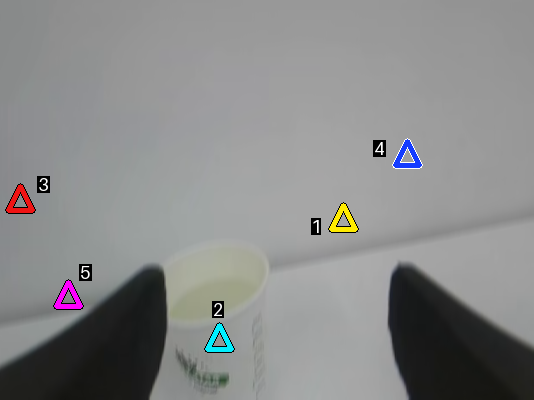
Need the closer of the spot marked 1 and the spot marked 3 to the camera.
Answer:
spot marked 3
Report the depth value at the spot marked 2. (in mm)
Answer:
269
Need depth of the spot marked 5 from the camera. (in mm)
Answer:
480
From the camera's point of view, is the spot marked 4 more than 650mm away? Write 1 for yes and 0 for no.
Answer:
0
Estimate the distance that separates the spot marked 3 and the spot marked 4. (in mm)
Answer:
399
